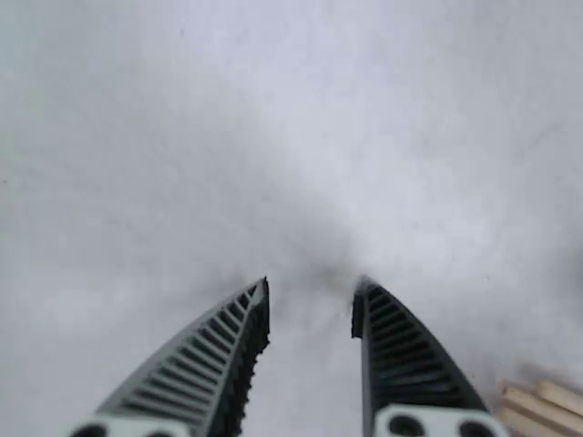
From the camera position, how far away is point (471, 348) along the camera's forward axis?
4.58 inches

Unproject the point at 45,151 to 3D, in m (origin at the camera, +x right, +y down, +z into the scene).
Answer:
(-0.059, -0.015, 0.104)

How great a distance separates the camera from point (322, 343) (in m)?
0.116

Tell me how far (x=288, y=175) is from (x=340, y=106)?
21 mm

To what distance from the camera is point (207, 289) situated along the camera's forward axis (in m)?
0.112

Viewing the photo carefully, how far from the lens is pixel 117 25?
0.322ft

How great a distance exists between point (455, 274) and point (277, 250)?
1.89 inches

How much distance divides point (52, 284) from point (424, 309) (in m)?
0.101

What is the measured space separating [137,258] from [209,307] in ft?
0.076

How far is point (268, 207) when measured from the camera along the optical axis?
10.7 centimetres

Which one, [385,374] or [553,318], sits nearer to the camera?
[385,374]

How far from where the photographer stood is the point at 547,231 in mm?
109

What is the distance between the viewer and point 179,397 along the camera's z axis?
0.258 ft

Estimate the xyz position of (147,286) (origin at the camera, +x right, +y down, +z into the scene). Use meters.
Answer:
(-0.036, 0.020, 0.112)

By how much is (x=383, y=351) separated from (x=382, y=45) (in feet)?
0.232

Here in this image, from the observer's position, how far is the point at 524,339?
11.6 cm

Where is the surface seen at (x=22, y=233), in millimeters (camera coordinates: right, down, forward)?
(-68, 5, 109)

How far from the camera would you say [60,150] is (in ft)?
0.342

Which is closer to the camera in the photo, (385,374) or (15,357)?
(385,374)
